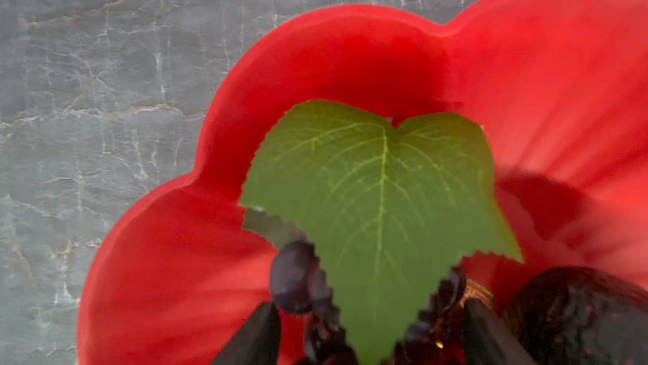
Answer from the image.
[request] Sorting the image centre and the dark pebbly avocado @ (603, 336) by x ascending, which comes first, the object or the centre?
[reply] the centre
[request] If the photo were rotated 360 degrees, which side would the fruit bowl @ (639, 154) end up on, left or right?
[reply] right
